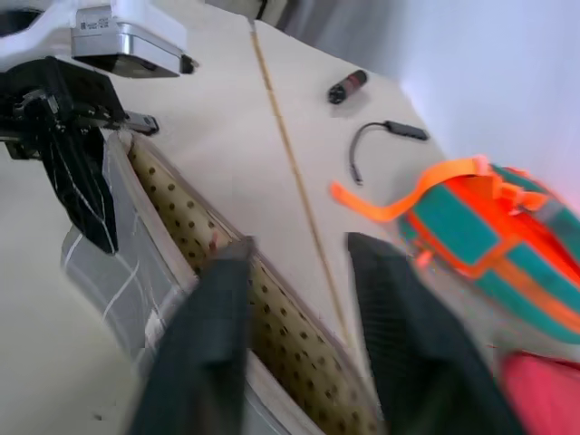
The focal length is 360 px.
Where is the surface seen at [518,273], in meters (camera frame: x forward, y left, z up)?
(0.400, -0.264, -0.064)

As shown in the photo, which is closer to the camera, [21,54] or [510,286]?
[21,54]

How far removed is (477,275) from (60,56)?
440 mm

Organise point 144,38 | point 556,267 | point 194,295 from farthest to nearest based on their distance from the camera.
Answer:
point 556,267 → point 144,38 → point 194,295

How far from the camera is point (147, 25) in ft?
0.54

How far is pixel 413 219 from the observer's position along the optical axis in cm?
43.6

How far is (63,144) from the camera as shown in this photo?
180 millimetres

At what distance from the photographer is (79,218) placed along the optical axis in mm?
186

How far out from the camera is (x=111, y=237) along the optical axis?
0.612 feet

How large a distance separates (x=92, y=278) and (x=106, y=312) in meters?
0.03

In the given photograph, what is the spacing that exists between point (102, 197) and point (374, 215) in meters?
0.33

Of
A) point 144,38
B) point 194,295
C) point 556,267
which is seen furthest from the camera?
point 556,267

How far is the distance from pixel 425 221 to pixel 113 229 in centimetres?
35.3

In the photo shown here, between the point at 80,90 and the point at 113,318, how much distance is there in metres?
0.14

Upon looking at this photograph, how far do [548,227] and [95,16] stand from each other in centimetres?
50.9

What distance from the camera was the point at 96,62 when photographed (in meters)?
0.17

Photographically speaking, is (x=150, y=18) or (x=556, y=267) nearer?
(x=150, y=18)

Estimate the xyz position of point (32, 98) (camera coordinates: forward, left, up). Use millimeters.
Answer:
(176, 127, 59)

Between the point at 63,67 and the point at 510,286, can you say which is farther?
the point at 510,286

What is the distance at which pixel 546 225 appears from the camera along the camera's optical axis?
0.44 m

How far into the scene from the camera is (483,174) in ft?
1.34

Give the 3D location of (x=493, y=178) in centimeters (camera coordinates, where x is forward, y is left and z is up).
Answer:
(40.6, -23.8, 4.4)

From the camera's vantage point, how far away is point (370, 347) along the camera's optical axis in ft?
0.26
